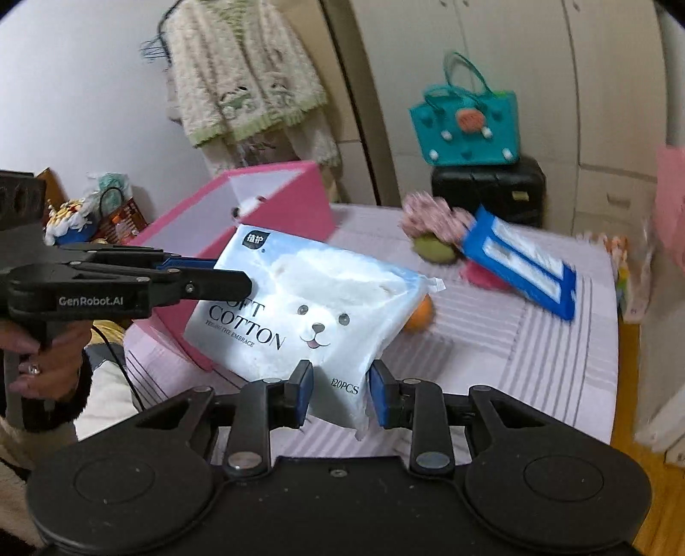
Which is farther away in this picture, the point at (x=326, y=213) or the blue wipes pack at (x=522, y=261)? the point at (x=326, y=213)
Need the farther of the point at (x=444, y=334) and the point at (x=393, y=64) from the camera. the point at (x=393, y=64)
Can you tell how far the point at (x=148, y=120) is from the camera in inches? ~47.3 in
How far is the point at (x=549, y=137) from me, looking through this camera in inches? ~30.2 in
